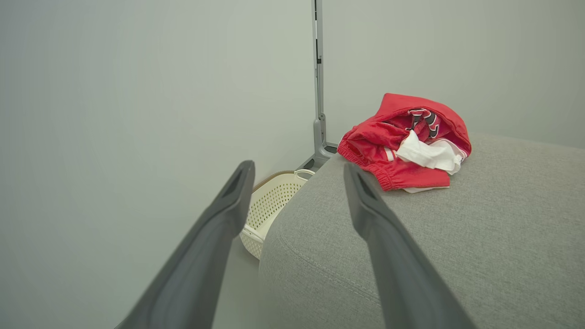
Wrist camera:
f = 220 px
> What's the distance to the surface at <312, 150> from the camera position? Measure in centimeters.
I'd say 106.4 centimeters.
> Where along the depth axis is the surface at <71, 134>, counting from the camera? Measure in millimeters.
347 millimeters.
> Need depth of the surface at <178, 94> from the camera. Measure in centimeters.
That's 47.9 centimeters.
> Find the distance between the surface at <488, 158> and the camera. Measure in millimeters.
It's about 384 millimeters away.
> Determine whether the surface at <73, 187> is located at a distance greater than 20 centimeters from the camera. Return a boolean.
true
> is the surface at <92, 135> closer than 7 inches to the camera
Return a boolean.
false
